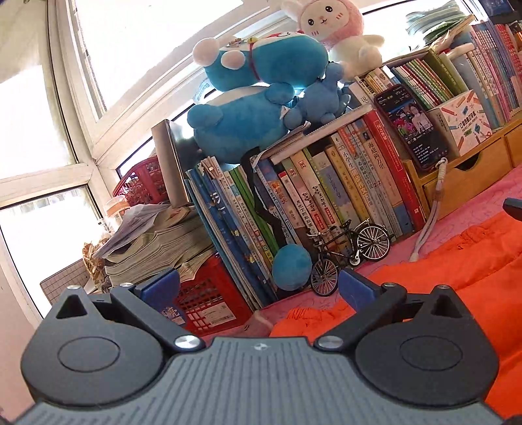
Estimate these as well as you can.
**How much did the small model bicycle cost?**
Can't tell from the photo.

**What's the camera's distance to the model bicycle near 352,251? A rough figure will do. Spell it out.**
Forty-one centimetres

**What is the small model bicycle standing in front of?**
It is standing in front of a row of books.

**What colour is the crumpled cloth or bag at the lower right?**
Orange-red.

